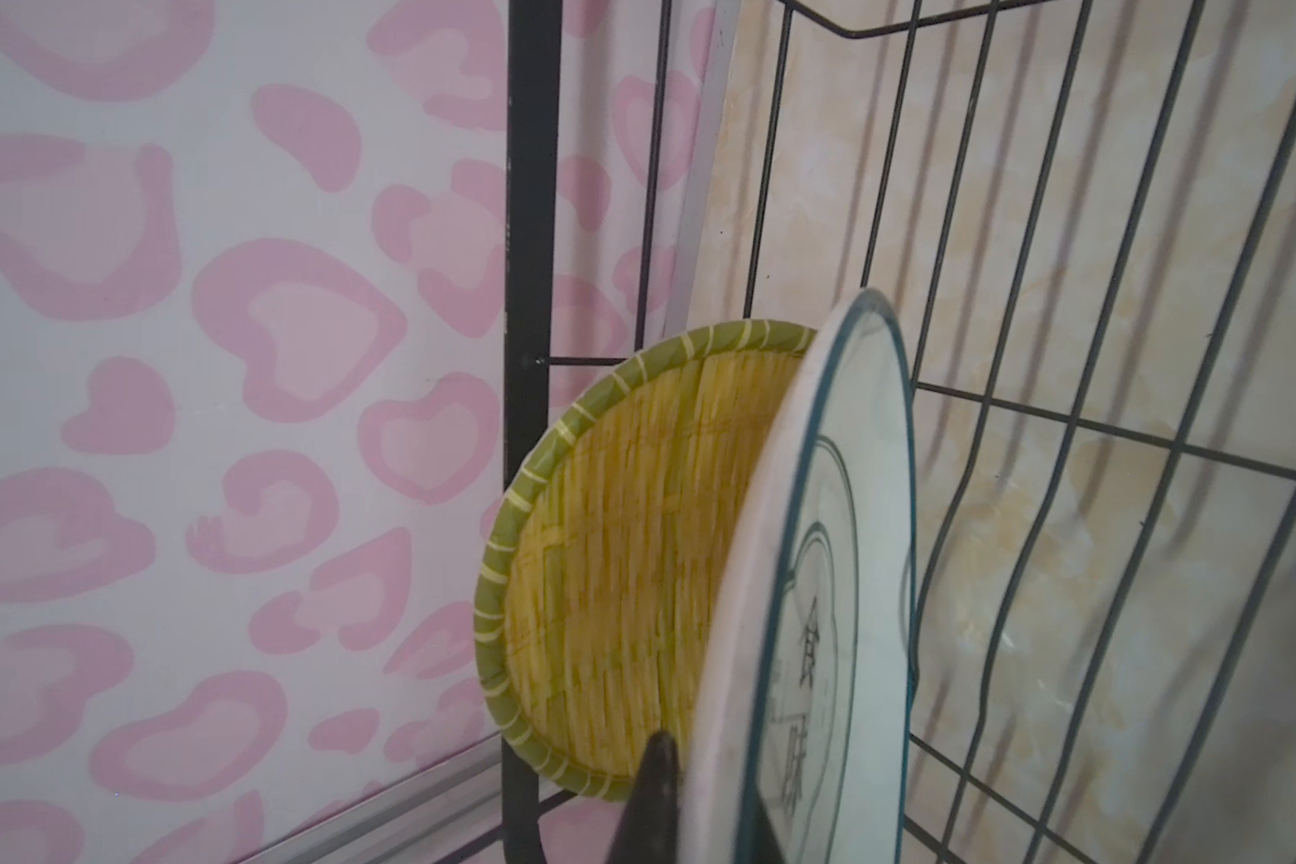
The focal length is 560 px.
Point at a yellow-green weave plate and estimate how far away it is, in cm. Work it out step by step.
Location: (630, 552)
Edge pixels: (544, 776), (684, 333)
Size in the image = sqrt((684 - 544)^2 + (776 - 333)^2) = 465 px
Real size: about 14.7 cm
Depth = focal length * real size / size in the image = 560 * 14.7 / 465 = 17.7 cm
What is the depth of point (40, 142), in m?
0.178
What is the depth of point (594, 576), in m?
0.187
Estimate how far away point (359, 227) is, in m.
0.241
